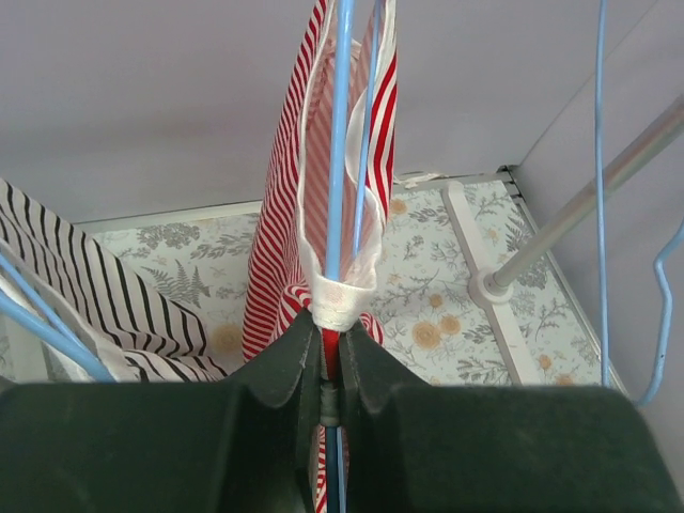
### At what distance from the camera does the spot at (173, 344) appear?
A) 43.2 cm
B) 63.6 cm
A

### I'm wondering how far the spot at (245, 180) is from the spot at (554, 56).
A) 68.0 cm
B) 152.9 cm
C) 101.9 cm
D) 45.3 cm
D

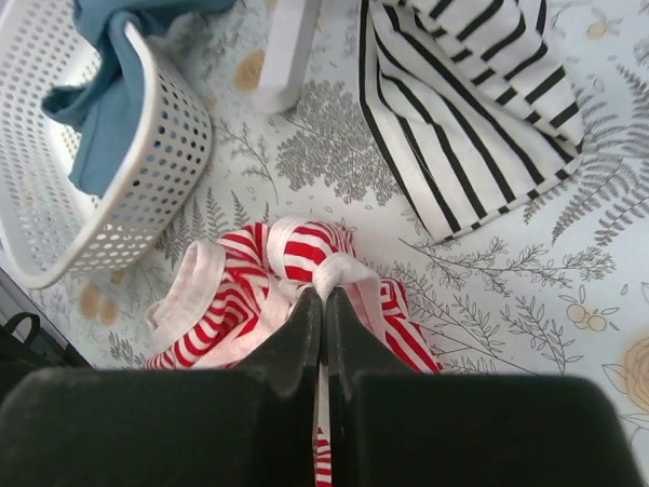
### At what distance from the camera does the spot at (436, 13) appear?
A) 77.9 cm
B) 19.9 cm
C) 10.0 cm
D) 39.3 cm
B

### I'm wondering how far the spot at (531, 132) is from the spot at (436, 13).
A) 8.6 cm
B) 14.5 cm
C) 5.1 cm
A

